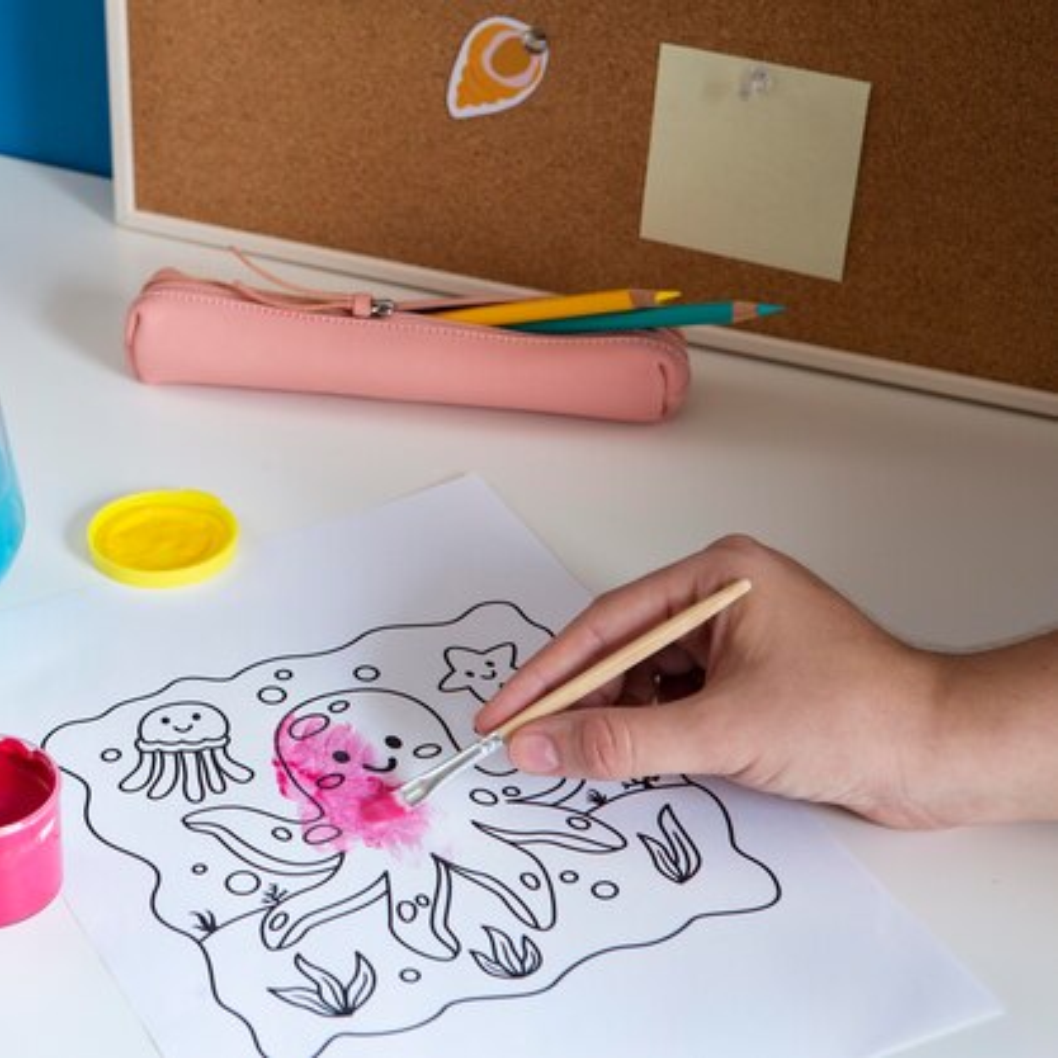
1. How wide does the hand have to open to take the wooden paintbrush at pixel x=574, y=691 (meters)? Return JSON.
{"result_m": 0.007}
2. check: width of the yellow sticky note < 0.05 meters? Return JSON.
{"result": false}
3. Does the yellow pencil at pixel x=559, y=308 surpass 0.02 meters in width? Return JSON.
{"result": false}
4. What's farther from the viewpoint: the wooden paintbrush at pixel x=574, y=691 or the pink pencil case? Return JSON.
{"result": "pink pencil case"}
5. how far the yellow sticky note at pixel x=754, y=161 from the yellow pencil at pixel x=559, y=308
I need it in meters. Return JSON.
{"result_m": 0.085}
